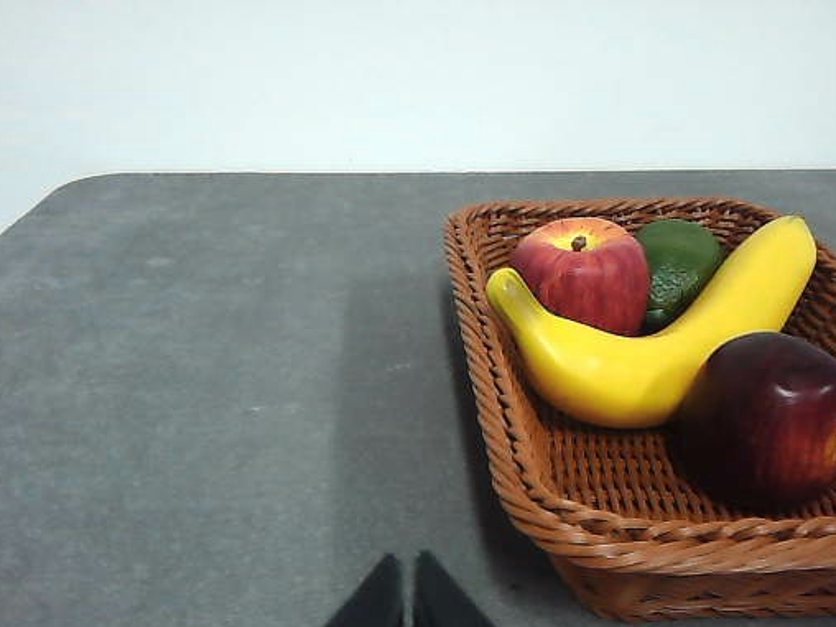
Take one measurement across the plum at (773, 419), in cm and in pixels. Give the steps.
Real span ≈ 6.6 cm
Endpoints: (724, 500), (818, 348)
Span in pixels = sqrt((818 - 724)^2 + (500 - 348)^2) = 179 px
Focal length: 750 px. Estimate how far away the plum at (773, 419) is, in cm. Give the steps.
Distance = focal length * real span / span in pixels = 750 * 6.6 / 179 = 27.7 cm
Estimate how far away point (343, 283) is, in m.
0.49
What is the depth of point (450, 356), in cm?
41.0
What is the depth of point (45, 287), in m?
0.48
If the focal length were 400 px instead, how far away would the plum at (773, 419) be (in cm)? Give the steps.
Distance = focal length * real span / span in pixels = 400 * 6.6 / 179 = 14.7 cm
